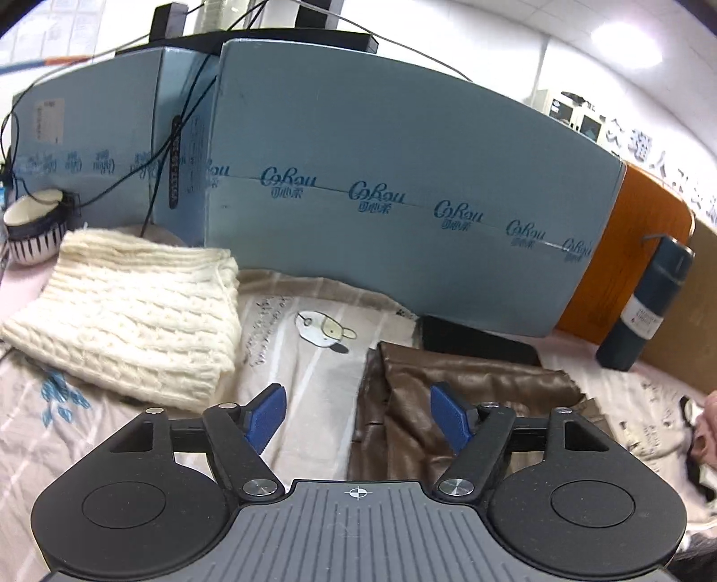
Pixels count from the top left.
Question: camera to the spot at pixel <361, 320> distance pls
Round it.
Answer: Approximately 36 cm.

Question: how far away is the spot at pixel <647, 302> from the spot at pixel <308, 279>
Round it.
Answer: approx 47 cm

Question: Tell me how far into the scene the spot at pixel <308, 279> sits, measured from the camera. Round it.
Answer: 36 cm, roughly.

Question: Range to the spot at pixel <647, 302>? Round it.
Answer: Roughly 35 cm.

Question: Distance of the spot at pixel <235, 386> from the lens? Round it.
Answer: I'd say 25 cm.

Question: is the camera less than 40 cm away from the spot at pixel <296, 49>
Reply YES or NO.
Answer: YES

